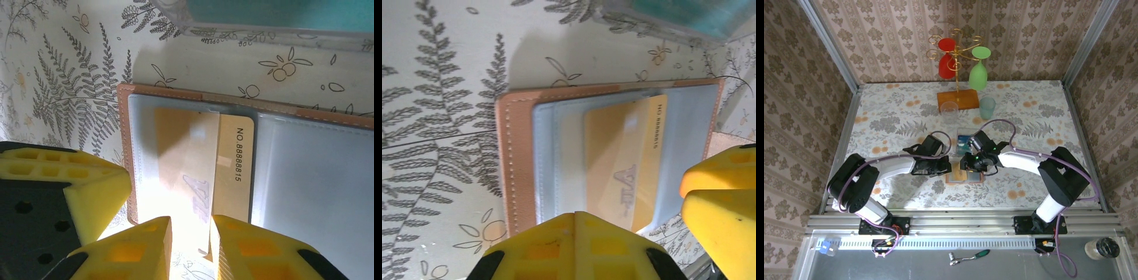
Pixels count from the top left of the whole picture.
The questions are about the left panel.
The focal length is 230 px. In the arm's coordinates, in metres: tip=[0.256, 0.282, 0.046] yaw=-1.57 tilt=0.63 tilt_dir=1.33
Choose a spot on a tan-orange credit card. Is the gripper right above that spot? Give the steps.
Tan-orange credit card: pixel (237, 169)
Spot straight below the gripper: (222, 196)
Gap right in the picture: about 0.006 m
Gap up in the picture: about 0.016 m
Picture right, in the arm's axes = (cos(yaw), sin(yaw)) = (cos(-1.57), sin(-1.57)) = (0.001, -1.000)
Picture up, in the arm's axes = (-sin(yaw), cos(yaw)) = (1.000, 0.001)
Move = gap right * picture right + gap up * picture up = 0.006 * (0.001, -1.000) + 0.016 * (1.000, 0.001) = (0.016, -0.006) m
New position = tip + move = (0.256, 0.282) + (0.016, -0.006) = (0.272, 0.276) m
Length of the move = sqrt(0.016^2 + (-0.006)^2) = 0.017 m
Lined up (within 0.02 m)? 0.017 < 0.02, so yes
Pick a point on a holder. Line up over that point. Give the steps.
Holder: pixel (262, 15)
Spot straight below the gripper: (222, 196)
Gap right in the picture: about 0.016 m
Gap up in the picture: about 0.079 m
Picture right, in the arm's axes = (cos(yaw), sin(yaw)) = (cos(-1.57), sin(-1.57)) = (0.001, -1.000)
Picture up, in the arm's axes = (-sin(yaw), cos(yaw)) = (1.000, 0.001)
Move = gap right * picture right + gap up * picture up = 0.016 * (0.001, -1.000) + 0.079 * (1.000, 0.001) = (0.079, -0.016) m
New position = tip + move = (0.256, 0.282) + (0.079, -0.016) = (0.335, 0.266) m
Length of the move = sqrt(0.079^2 + (-0.016)^2) = 0.081 m
Lined up already (within 0.02 m)? 0.081 >= 0.02, so no
